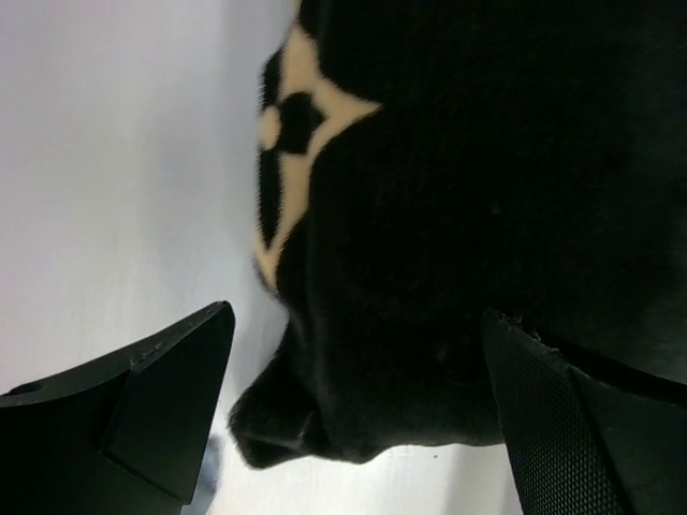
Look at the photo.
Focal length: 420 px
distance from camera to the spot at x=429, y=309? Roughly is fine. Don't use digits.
One hundred forty-eight millimetres
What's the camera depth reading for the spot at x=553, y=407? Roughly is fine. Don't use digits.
Ninety-two millimetres
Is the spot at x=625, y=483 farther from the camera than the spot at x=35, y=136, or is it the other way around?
The spot at x=35, y=136
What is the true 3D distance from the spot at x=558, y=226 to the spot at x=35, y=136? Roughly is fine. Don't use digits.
Two hundred fifty-one millimetres
